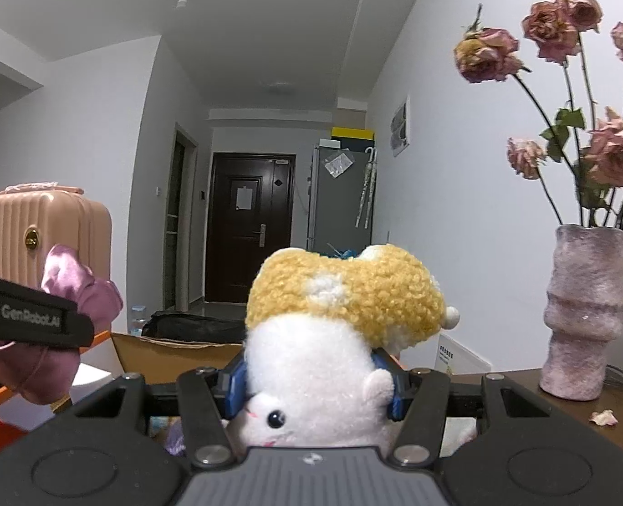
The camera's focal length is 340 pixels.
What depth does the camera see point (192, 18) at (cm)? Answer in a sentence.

The depth of point (192, 18) is 216.6 cm.

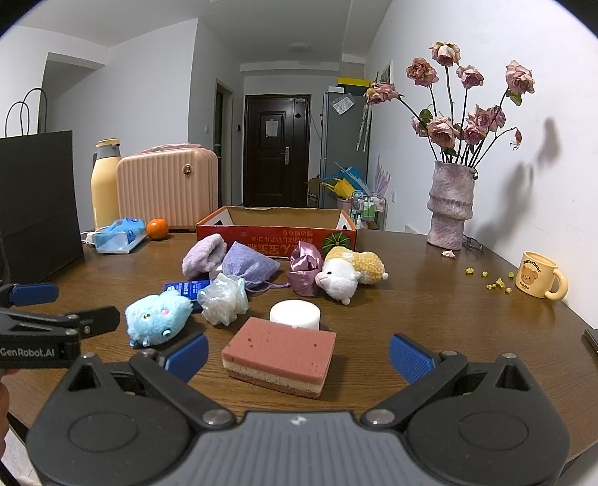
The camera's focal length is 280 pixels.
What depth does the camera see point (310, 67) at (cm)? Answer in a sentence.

The depth of point (310, 67) is 381.7 cm.

